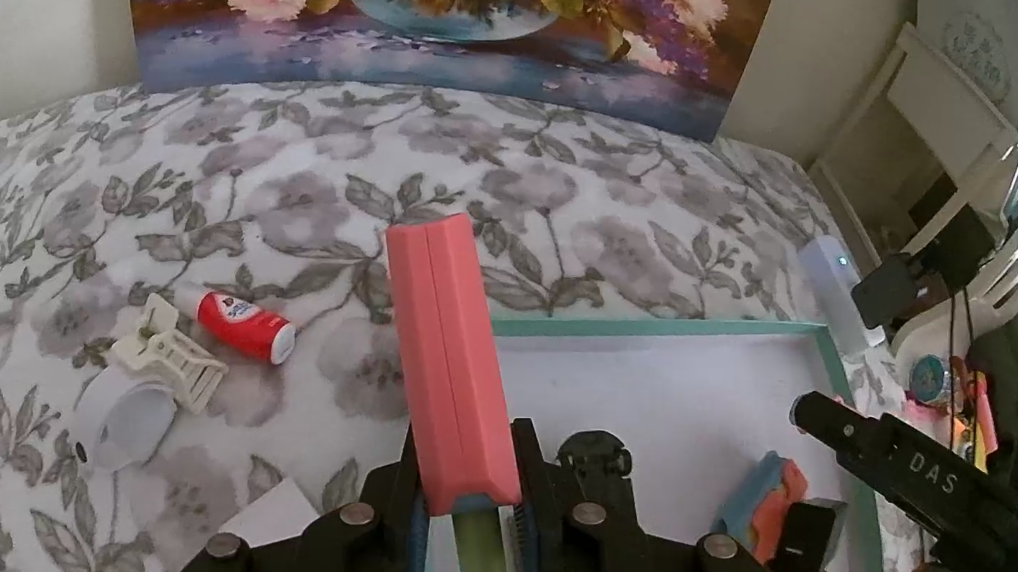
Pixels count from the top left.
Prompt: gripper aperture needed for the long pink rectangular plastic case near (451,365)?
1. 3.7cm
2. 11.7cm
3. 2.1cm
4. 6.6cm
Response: 3.

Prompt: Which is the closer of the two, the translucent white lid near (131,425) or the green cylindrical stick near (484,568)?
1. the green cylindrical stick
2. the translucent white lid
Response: 1.

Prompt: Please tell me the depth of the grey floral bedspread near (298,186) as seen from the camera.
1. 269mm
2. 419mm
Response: 1.

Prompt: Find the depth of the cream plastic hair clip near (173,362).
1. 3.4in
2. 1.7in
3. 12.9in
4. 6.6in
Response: 4.

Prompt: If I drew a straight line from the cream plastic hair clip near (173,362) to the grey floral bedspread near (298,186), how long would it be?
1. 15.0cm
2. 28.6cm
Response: 1.

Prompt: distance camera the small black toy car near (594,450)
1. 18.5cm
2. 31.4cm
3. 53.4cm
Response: 1.

